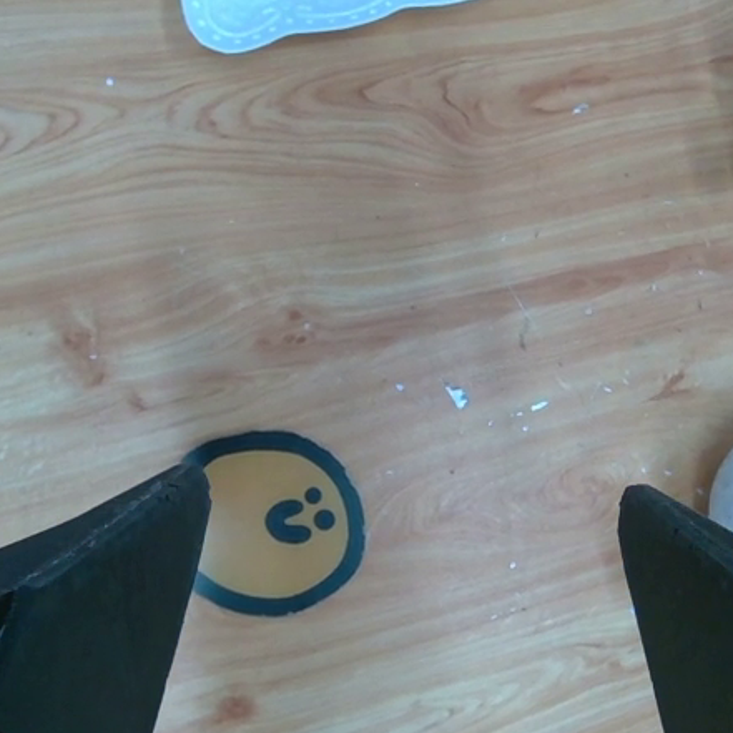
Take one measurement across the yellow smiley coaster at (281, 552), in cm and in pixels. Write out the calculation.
True size ≈ 8.2 cm
Edge pixels: (269, 432), (285, 614)
Size in pixels = √((285 - 269)² + (614 - 432)²) = 183 px
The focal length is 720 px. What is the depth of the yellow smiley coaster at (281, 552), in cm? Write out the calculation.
Depth = focal length · true size / size in pixels = 720 · 8.2 / 183 = 32.3 cm
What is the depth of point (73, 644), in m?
0.092
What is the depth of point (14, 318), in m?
0.299
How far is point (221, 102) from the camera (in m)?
0.320
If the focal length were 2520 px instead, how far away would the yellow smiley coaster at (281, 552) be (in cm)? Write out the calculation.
Depth = focal length · true size / size in pixels = 2520 · 8.2 / 183 = 112.9 cm
